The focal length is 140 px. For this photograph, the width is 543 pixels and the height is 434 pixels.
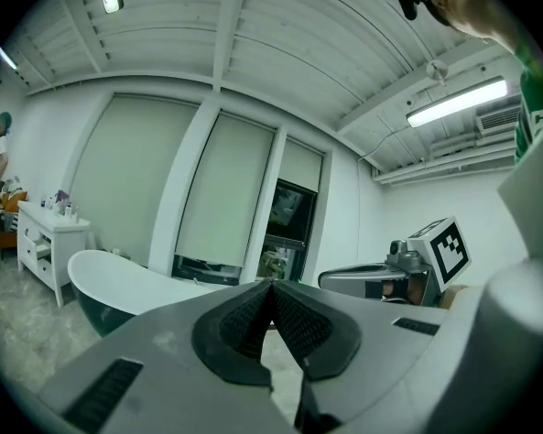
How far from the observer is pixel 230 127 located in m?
1.508

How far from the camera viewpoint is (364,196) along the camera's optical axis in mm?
2044

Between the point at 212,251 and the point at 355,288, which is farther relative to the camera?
the point at 212,251

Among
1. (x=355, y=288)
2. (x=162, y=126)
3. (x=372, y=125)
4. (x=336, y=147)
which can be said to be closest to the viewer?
(x=355, y=288)

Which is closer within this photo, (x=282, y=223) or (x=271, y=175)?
(x=271, y=175)

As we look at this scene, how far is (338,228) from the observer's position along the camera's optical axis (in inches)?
70.71

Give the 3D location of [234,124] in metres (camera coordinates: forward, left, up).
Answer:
(1.527, 0.459, 1.168)

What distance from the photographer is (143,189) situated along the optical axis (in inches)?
45.48

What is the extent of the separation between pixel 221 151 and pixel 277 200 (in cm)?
93.9

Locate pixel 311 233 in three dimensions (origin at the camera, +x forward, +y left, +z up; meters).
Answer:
(1.881, -0.559, -0.223)

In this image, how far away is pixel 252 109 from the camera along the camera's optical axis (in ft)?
4.630

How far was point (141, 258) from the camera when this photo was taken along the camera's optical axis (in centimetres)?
112.9

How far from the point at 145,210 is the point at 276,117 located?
187.8cm

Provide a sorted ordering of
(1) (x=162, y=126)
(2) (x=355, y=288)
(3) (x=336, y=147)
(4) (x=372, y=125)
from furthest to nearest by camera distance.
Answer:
(3) (x=336, y=147) > (4) (x=372, y=125) > (1) (x=162, y=126) > (2) (x=355, y=288)

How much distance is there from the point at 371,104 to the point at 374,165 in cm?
121.3

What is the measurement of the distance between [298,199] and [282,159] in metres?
0.590

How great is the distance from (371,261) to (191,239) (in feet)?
8.866

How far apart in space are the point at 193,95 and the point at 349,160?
7.777ft

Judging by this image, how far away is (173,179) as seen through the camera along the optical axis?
1.146 meters

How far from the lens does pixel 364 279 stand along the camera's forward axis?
13.2 centimetres

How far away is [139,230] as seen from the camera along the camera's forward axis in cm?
113.6

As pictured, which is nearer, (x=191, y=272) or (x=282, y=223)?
(x=191, y=272)

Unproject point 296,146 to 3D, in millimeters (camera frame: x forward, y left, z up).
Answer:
(1844, -358, 1004)
